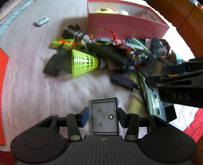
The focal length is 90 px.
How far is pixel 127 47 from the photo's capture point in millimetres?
191

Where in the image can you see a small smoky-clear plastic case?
(104,117)

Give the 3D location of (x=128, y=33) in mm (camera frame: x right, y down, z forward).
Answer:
(78, -167, 255)

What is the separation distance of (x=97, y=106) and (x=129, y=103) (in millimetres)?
92

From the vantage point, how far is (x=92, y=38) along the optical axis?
0.263 metres

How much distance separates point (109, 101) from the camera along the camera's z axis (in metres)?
0.145

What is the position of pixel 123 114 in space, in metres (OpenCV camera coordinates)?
(0.024, 0.034, 0.114)

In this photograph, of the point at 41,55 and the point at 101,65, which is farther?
the point at 41,55

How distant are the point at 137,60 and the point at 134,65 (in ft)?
0.054

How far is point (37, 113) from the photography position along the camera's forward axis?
17.7 cm

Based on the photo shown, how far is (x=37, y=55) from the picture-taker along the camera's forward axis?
0.232m

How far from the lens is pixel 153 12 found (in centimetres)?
27.2

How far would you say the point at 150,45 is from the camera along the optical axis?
0.247 meters

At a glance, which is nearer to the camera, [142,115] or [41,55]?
[142,115]

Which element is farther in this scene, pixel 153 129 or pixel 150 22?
pixel 150 22

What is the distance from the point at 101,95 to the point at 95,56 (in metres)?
0.088

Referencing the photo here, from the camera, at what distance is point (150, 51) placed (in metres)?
0.253

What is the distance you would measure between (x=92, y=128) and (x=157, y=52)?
0.269 m
